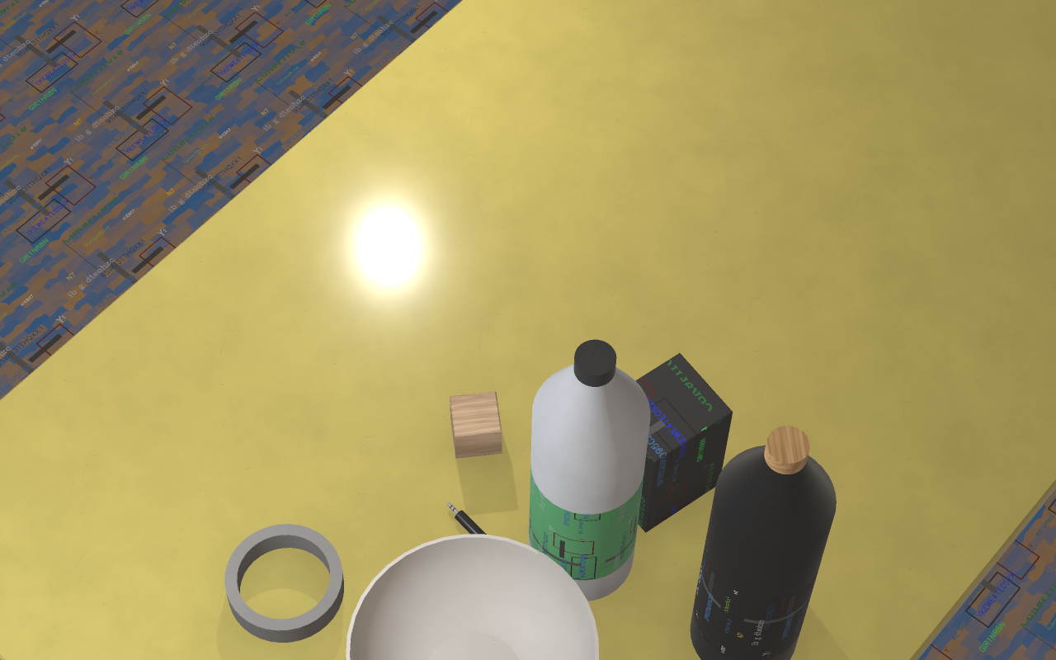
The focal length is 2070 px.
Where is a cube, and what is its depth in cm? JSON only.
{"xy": [476, 424], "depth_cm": 175.3}
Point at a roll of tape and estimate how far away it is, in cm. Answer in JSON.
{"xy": [271, 543], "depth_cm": 172.0}
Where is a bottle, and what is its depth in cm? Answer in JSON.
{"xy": [588, 469], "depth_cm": 151.9}
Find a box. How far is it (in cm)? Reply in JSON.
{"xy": [681, 440], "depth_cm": 165.0}
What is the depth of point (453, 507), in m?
1.747
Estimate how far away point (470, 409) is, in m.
1.760
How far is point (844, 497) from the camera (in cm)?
176.4
